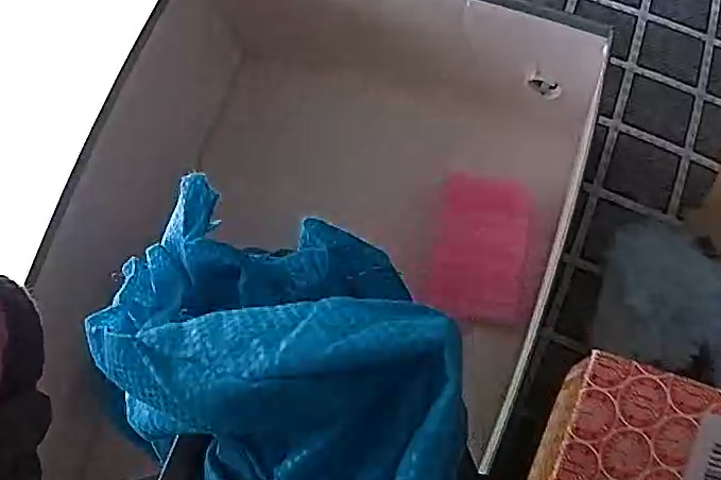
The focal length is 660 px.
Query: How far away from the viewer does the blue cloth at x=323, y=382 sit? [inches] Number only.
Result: 3.5
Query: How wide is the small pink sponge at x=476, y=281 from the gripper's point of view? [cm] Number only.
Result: 4.5
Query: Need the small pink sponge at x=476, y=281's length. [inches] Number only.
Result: 2.7
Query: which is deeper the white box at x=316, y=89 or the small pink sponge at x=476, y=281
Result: white box
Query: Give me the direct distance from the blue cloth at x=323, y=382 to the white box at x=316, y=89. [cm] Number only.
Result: 29.1
